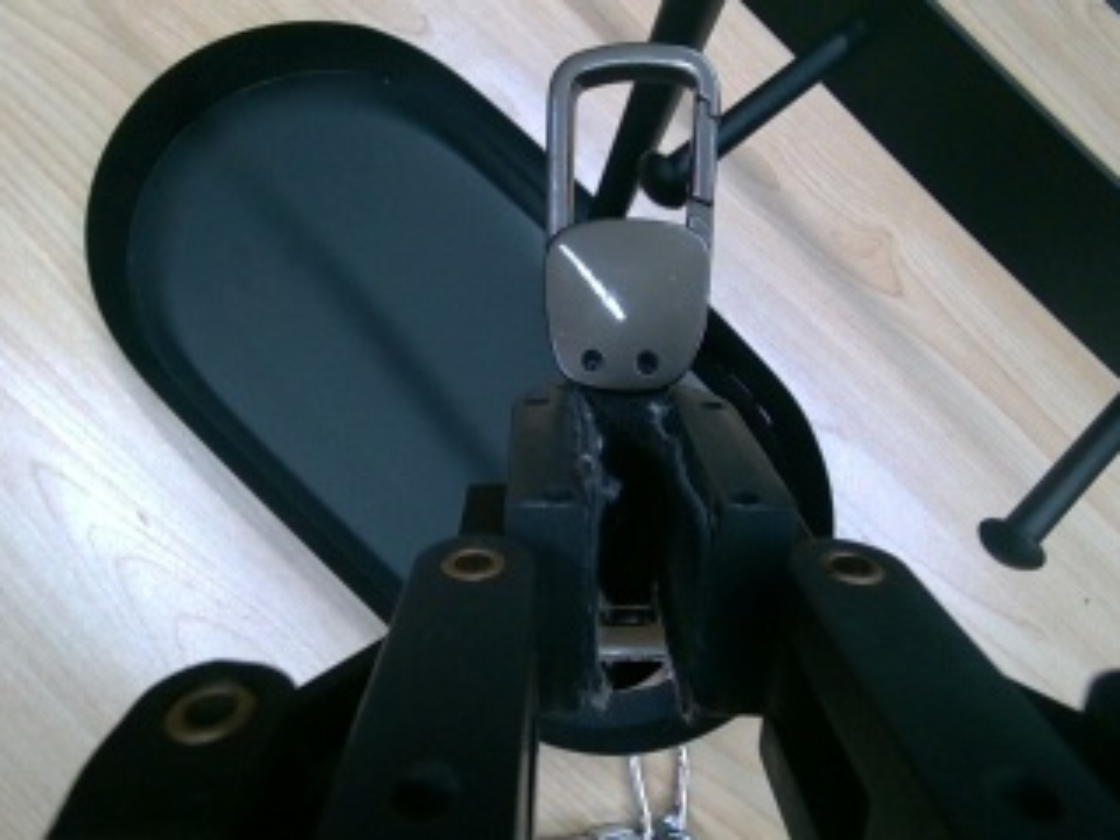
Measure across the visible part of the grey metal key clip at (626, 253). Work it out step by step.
Physical span ≈ 5.2 cm
Edge pixels: (619, 390), (637, 47)
Span in the image = √((637 − 619)² + (390 − 47)²) = 343 px
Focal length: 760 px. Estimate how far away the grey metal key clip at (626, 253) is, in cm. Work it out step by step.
Depth = focal length × physical span / span in the image = 760 × 5.2 / 343 = 11.5 cm
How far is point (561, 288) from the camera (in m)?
0.110
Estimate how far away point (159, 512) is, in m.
0.272
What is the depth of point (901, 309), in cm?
31.0
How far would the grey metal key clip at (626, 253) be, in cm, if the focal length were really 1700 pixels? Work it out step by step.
Depth = focal length × physical span / span in the image = 1700 × 5.2 / 343 = 25.8 cm
